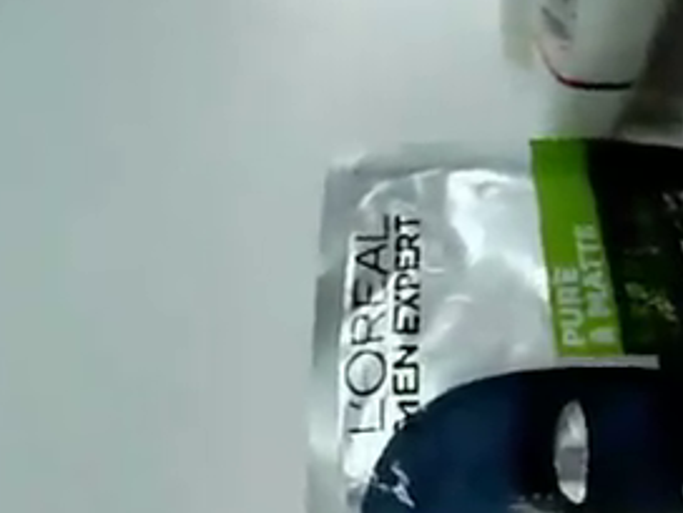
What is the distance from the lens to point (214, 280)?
16.3cm

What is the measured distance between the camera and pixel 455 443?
0.119m

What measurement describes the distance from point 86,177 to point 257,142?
0.262 ft

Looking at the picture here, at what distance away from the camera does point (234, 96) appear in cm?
20.6

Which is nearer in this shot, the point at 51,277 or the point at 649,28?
the point at 649,28

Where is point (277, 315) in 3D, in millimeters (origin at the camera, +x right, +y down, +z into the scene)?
(-18, 16, 151)

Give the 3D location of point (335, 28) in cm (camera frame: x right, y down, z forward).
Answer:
(-0.7, -9.9, 21.6)

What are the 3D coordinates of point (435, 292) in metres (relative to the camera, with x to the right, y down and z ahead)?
(0.025, 0.010, 0.141)

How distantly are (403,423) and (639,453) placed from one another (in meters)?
0.060

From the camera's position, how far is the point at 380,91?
7.40 inches

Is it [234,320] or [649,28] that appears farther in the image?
[234,320]

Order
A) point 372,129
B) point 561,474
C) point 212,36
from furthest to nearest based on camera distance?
point 212,36
point 372,129
point 561,474

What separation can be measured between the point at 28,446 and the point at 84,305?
0.169 feet

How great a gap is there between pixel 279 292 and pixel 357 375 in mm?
36

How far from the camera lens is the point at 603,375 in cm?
11.8

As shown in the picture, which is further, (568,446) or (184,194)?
(184,194)

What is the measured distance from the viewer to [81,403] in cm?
15.5

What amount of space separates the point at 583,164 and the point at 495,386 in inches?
3.04

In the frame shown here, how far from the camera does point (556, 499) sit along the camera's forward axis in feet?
0.350

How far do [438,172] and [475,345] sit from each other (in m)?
0.058

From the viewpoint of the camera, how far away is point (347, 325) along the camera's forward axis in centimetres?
14.3

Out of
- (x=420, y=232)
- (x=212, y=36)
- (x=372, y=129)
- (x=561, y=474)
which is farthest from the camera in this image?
(x=212, y=36)

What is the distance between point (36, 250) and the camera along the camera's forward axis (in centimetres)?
19.6
